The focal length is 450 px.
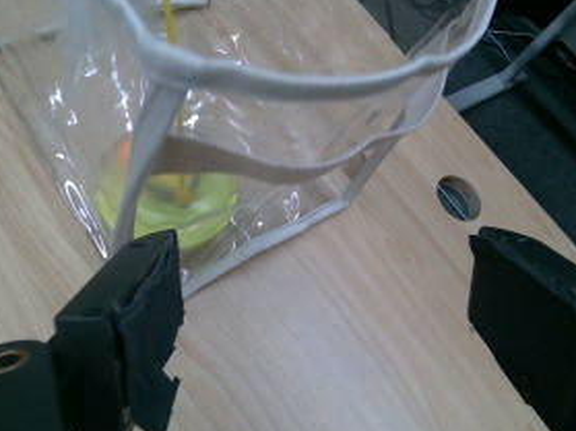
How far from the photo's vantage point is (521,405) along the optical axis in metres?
0.346

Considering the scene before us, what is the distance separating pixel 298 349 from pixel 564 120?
1.782 metres

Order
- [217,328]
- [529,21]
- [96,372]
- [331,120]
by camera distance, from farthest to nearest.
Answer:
1. [529,21]
2. [331,120]
3. [217,328]
4. [96,372]

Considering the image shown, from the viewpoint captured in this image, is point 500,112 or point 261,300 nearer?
point 261,300

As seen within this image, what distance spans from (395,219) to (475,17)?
0.718ft

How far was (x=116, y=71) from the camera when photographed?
0.364m

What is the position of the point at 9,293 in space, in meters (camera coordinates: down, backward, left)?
(0.048, -0.270, 0.169)

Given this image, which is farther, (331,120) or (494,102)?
(494,102)

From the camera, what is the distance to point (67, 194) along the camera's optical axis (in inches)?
12.10

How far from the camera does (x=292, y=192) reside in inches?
14.43

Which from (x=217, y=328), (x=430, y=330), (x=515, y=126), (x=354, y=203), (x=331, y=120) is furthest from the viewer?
(x=515, y=126)

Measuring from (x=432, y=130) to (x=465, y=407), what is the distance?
0.261 meters

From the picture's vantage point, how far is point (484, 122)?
5.055 feet

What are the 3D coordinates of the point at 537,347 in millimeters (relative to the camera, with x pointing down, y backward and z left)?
(23, -76, -43)

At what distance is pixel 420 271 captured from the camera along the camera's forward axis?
14.72 inches

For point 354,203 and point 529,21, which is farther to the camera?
point 529,21

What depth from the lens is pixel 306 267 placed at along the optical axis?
1.125 ft

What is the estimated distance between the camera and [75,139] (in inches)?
12.89

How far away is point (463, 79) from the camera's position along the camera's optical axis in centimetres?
159.7

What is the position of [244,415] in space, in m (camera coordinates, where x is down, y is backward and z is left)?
(0.128, -0.283, 0.028)

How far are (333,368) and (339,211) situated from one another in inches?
4.99

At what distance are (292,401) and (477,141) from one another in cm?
33.1

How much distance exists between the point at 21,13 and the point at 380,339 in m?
0.382
